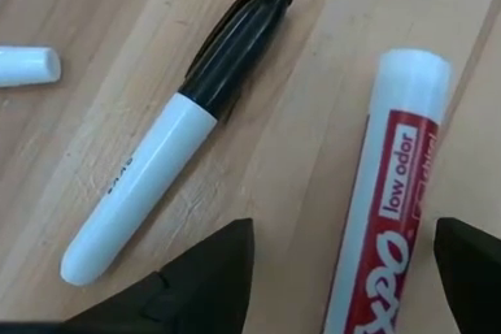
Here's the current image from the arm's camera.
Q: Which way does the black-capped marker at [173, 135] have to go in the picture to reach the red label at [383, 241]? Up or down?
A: Down.
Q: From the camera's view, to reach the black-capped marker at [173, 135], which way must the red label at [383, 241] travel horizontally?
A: Left.
